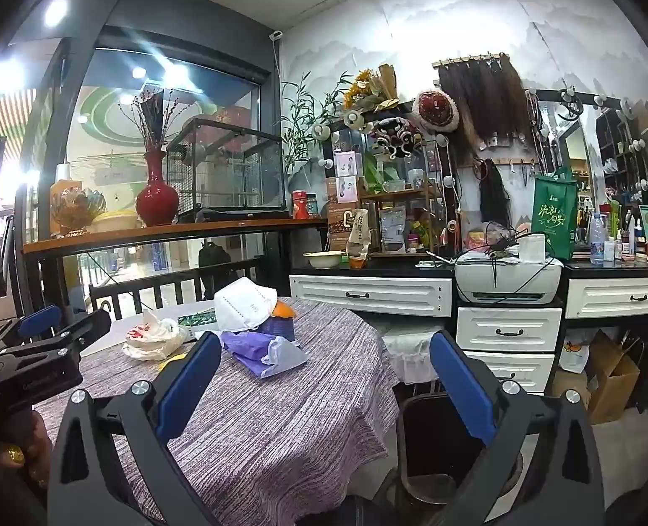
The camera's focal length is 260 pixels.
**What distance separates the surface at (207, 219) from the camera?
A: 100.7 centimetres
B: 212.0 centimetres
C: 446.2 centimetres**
A

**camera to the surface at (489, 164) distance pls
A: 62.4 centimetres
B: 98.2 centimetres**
B

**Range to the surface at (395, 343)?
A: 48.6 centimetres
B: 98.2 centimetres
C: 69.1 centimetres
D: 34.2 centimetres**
B

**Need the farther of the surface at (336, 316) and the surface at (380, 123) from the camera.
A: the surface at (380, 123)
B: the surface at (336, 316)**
A

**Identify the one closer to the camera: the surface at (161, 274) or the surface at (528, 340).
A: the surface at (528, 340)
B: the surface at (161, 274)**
A

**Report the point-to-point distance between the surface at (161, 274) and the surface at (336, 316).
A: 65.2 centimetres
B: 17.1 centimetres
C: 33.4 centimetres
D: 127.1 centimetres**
D

